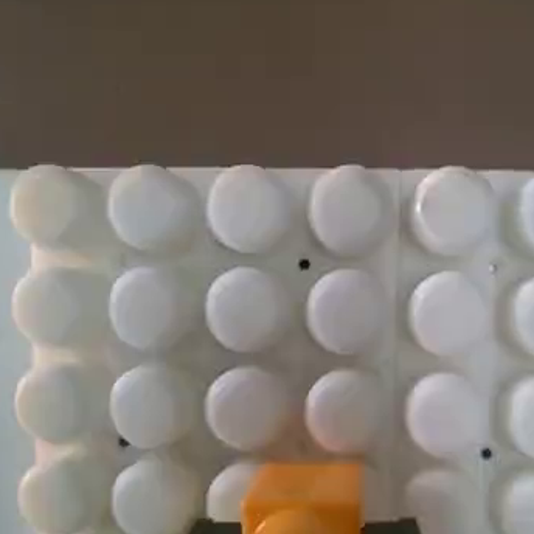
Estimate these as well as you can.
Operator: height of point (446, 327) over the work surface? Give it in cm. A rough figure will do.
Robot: Around 3 centimeters
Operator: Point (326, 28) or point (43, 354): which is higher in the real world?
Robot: Point (43, 354)
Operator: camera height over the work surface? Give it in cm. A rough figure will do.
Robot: Around 22 centimeters
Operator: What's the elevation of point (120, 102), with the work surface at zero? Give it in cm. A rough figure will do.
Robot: Around 0 centimeters
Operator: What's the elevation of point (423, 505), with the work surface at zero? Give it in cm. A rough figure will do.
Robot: Around 3 centimeters
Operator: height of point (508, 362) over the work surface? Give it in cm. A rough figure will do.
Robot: Around 3 centimeters
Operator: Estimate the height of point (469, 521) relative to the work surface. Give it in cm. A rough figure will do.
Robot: Around 3 centimeters
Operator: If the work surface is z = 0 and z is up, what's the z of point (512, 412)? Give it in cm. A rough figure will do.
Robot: Around 3 centimeters
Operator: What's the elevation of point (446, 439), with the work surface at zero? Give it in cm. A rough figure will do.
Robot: Around 3 centimeters
